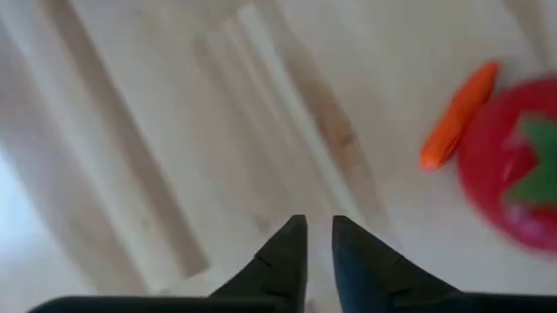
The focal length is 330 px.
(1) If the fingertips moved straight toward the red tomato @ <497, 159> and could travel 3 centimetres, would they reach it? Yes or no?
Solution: no
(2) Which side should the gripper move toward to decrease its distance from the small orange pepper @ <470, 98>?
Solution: right
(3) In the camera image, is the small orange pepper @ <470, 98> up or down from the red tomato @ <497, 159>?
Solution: up
